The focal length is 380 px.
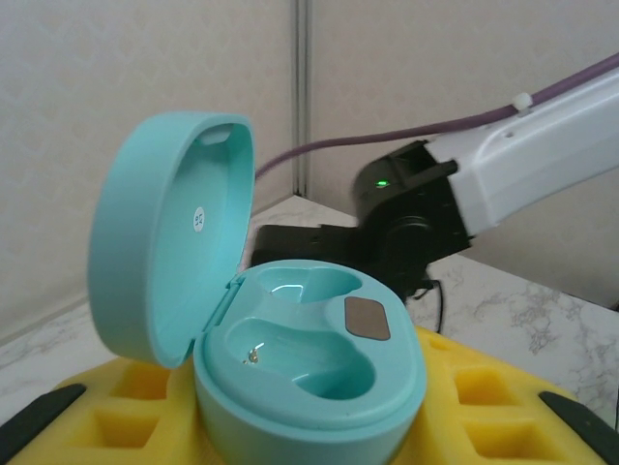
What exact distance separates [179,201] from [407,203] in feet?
0.58

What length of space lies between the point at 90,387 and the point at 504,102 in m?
0.76

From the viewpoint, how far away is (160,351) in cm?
5.4

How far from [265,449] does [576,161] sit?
0.25 m

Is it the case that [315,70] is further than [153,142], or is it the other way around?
[315,70]

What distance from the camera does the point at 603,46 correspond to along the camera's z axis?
553 millimetres

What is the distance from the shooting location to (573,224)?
667 mm

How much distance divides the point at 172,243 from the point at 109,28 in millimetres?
612

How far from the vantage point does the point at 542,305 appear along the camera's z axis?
627 millimetres

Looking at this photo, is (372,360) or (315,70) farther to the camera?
(315,70)

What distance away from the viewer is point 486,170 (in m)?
0.22

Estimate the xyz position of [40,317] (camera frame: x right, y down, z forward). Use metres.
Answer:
(-0.427, 0.136, 0.596)

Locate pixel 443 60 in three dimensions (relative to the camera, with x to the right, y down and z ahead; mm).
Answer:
(253, -318, 697)

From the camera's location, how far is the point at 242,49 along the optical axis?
0.74 metres

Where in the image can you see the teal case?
[309,387]

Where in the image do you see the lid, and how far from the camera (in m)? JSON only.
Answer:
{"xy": [168, 241], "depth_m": 0.067}

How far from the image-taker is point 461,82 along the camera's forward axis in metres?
0.69

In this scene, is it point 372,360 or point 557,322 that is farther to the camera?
point 557,322

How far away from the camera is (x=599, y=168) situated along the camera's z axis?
0.731ft
